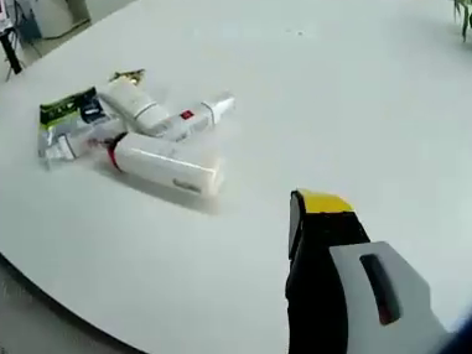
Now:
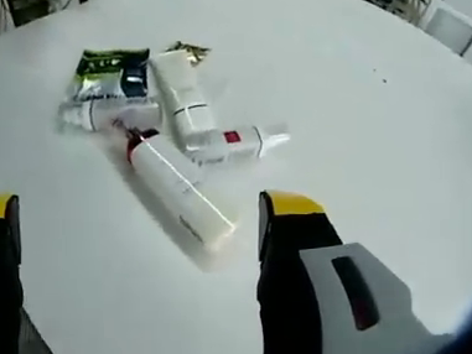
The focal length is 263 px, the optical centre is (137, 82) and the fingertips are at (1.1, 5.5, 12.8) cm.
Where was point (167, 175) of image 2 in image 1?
[149, 156]
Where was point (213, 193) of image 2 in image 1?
[189, 155]
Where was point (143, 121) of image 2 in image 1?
[112, 132]
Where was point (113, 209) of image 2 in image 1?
[117, 204]
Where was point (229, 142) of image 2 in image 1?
[186, 119]
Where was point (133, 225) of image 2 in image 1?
[138, 209]
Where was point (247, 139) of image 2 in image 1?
[199, 112]
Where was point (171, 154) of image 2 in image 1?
[145, 142]
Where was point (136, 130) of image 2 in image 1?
[110, 139]
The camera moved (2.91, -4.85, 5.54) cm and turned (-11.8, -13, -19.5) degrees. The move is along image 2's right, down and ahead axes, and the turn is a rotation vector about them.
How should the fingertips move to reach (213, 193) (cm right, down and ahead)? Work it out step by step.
Match in image 1: (189, 155)
Lens distortion: too large to triangulate
Depth: about 19.5 cm
Right of the camera: about 6.3 cm
Down from the camera: about 9.2 cm
Offset = (right, down, depth) - fingertips = (6.3, 9.2, 19.5) - (1.1, 5.5, 12.8) = (5.2, 3.7, 6.7) cm
Is that point where the fingertips would close? no
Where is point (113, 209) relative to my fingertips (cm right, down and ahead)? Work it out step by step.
Match in image 1: (117, 204)
Lens distortion: large, but it mostly cancels out here
Corrected for the turn = (117, 204) rotated by (11.8, 13, 19.5) degrees = (147, 141)
Disparity in y = 141 - 209 = -68 px
Pixels from centre = 141 - 82 = 59 px
Depth = (focal length * move down - pixels from centre * move ahead) / disparity = (263 * (-4.85) - 59 * 5.54) / (-68) = (-1275.55 - 326.86) / (-68) = -1602.41 / (-68) = 23.6 cm
Right of the camera: about -2.4 cm
Down from the camera: about 12.5 cm
Offset = (right, down, depth) - fingertips = (-2.4, 12.5, 23.6) - (1.1, 5.5, 12.8) = (-3.5, 7.0, 10.8) cm
Is that point where the fingertips would close? no
